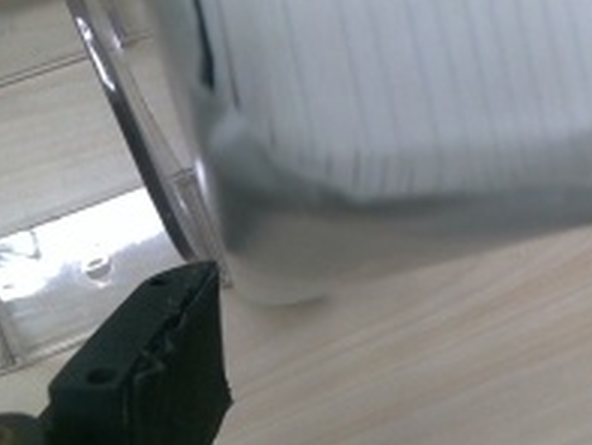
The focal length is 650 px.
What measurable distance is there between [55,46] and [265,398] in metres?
0.153

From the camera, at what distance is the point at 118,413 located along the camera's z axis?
6.8cm

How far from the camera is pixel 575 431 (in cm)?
25.2

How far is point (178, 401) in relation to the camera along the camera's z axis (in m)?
0.082

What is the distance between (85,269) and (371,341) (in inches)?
4.33

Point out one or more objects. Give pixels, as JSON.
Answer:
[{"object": "book", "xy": [443, 52]}]

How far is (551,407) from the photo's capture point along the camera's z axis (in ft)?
0.829

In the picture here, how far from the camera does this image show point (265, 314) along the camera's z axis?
9.81 inches

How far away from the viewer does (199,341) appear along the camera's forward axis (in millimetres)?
90

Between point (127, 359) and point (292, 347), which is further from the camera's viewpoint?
point (292, 347)

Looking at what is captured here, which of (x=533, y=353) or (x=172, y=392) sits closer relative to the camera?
(x=172, y=392)

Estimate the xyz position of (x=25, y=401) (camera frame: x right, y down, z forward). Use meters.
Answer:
(-0.096, 0.064, 0.240)

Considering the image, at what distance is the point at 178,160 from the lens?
0.833ft

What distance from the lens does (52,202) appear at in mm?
249

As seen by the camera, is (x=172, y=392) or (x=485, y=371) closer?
(x=172, y=392)

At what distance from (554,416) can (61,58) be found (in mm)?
236

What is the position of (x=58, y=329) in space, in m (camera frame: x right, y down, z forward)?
(-0.085, 0.039, 0.243)

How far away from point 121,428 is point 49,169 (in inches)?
7.86
